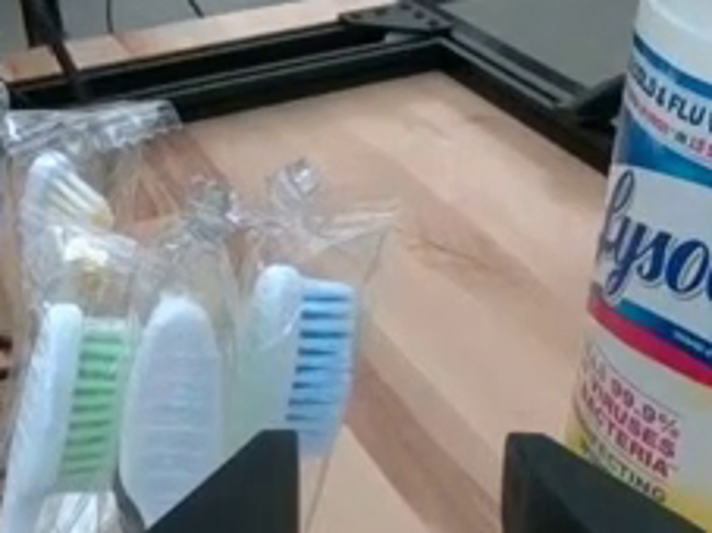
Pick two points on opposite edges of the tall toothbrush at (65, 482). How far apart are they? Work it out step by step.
Actual size ~ 1.6 cm
Opposite edges: (6, 472), (105, 490)
Size in the image = sqrt((105 - 6)**2 + (490 - 472)**2) = 101 px
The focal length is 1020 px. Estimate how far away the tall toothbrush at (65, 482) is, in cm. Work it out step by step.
Distance from the camera = focal length * actual size / size in the image = 1020 * 1.6 / 101 = 16.2 cm
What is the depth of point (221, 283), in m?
0.145
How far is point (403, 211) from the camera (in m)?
0.551
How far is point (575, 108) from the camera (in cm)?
59.5
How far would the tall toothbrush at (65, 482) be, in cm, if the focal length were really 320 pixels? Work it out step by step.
Distance from the camera = focal length * actual size / size in the image = 320 * 1.6 / 101 = 5.1 cm
